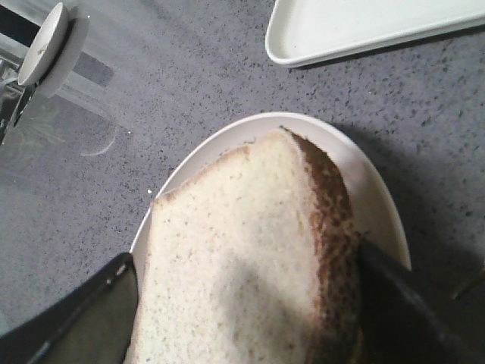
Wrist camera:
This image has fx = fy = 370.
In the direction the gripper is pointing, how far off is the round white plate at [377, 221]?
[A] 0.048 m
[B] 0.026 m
B
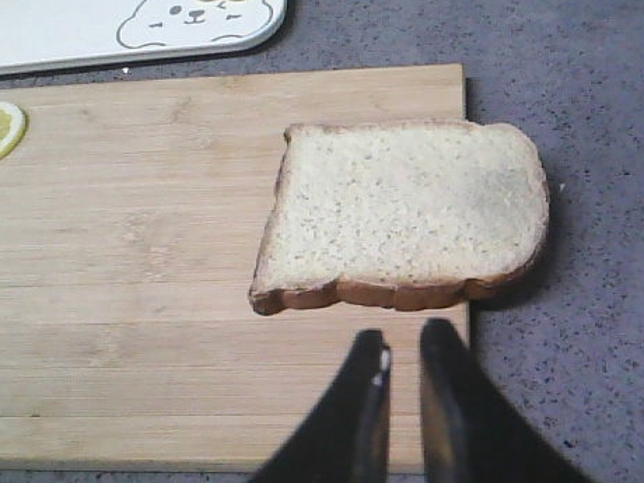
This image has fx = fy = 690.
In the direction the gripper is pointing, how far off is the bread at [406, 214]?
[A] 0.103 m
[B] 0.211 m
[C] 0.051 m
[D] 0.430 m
B
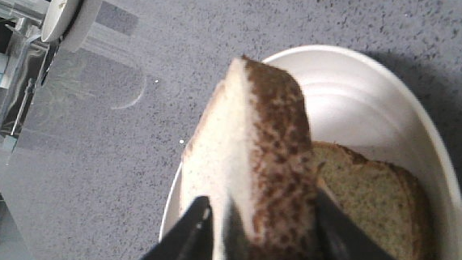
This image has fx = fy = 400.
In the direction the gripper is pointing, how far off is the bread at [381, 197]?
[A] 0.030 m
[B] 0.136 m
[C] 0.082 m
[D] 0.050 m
A
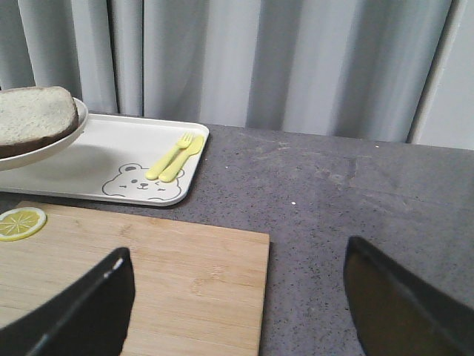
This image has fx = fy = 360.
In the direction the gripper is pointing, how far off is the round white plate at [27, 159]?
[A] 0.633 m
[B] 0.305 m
B
